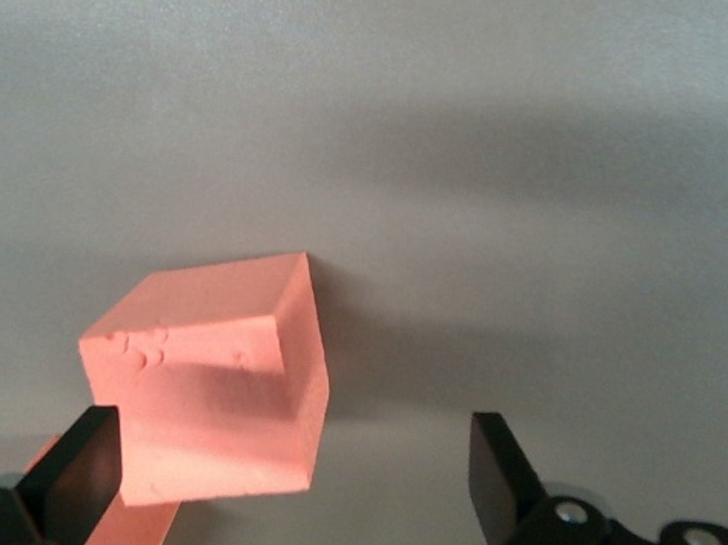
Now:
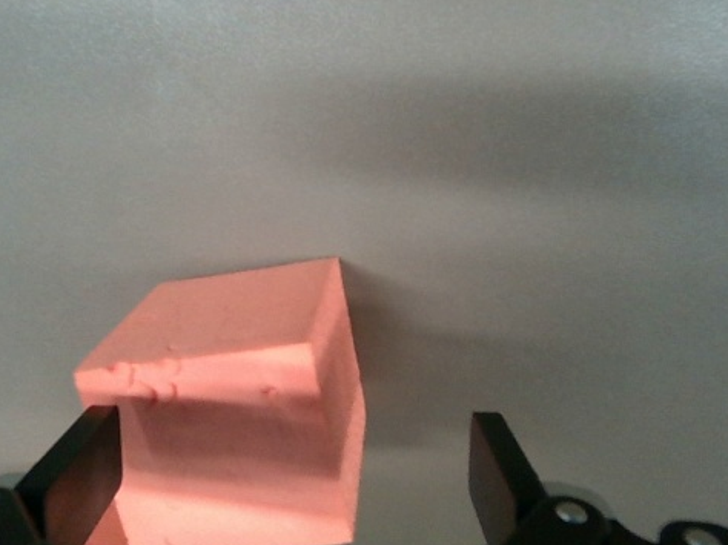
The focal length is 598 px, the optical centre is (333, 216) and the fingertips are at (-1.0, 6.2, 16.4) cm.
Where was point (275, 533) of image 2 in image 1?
[245, 480]
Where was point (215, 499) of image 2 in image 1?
[194, 450]
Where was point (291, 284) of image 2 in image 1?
[263, 272]
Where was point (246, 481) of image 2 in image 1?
[220, 434]
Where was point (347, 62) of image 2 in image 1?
[315, 85]
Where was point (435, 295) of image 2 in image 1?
[392, 286]
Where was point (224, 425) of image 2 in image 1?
[202, 384]
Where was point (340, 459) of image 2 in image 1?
[299, 415]
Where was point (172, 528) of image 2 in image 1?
[157, 476]
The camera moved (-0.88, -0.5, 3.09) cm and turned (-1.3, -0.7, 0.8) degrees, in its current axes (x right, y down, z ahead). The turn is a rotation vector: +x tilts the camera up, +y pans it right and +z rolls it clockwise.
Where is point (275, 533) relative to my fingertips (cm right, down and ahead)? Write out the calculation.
Match in image 1: (245, 480)
Lens distortion: small
With the camera's turn undone = (245, 480) rotated by (1.3, 0.7, -0.8) degrees = (257, 465)
Disparity in y = 465 − 533 = -68 px
Pixels from centre = 465 − 216 = 249 px
Depth = (focal length × move down − pixels from centre × move ahead) / disparity = (598 × (-0.5) − 249 × 3.09) / (-68) = (-299 − 769.41) / (-68) = -1068.41 / (-68) = 15.7 cm
Right of the camera = (x − centre x) × depth / focal length = (275 − 333) × 15.7 / 598 = -1.5 cm
Down from the camera = (y − centre y) × depth / focal length = (533 − 216) × 15.7 / 598 = 8.3 cm
Offset = (right, down, depth) − fingertips = (-1.5, 8.3, 15.7) − (-1.0, 6.2, 16.4) = (-0.5, 2.1, -0.7) cm
If I closed now, would that point be between the fingertips? no
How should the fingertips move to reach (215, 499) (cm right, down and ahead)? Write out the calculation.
Match in image 1: (194, 450)
Lens distortion: small
With the camera's turn undone = (194, 450) rotated by (1.3, 0.7, -0.8) degrees = (206, 436)
Disparity in y = 436 − 499 = -63 px
Pixels from centre = 436 − 216 = 220 px
Depth = (focal length × move down − pixels from centre × move ahead) / disparity = (598 × (-0.5) − 220 × 3.09) / (-63) = (-299 − 679.8) / (-63) = -978.8 / (-63) = 15.5 cm
Right of the camera = (x − centre x) × depth / focal length = (215 − 333) × 15.5 / 598 = -3.1 cm
Down from the camera = (y − centre y) × depth / focal length = (499 − 216) × 15.5 / 598 = 7.3 cm
Offset = (right, down, depth) − fingertips = (-3.1, 7.3, 15.5) − (-1.0, 6.2, 16.4) = (-2.1, 1.1, -0.9) cm
If I closed now, would that point be between the fingertips? maybe
